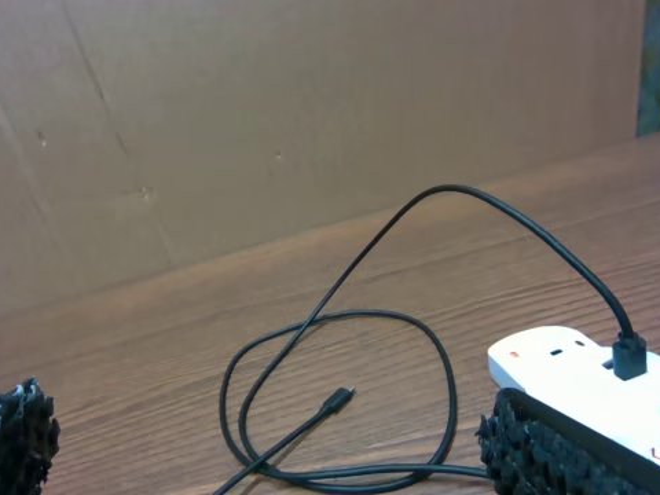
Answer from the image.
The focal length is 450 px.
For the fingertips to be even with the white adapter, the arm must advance 158 mm.
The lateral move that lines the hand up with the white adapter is 174 mm to the right.
